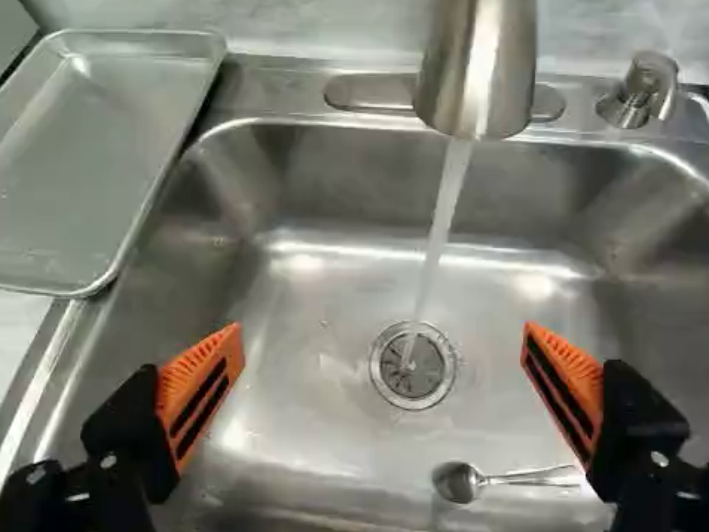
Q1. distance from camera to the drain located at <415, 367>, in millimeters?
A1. about 481 mm

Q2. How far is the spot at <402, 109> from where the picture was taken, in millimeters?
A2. about 374 mm

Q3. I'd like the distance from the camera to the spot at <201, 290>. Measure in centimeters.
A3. about 42.6 cm

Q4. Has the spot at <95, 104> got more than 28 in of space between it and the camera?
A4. no

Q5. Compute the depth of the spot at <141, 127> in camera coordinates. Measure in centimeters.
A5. about 39.3 cm

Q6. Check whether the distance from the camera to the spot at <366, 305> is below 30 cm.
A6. no

